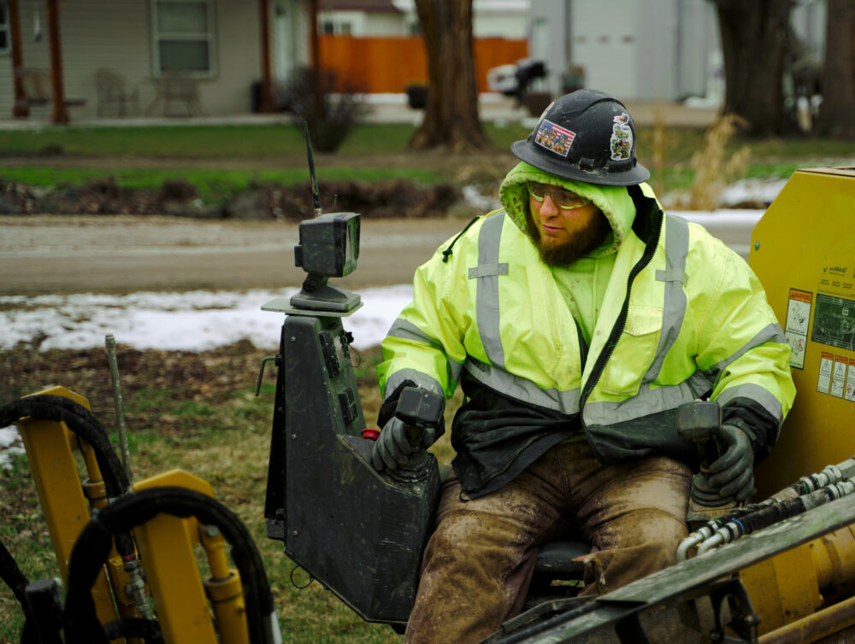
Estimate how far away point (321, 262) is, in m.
2.668
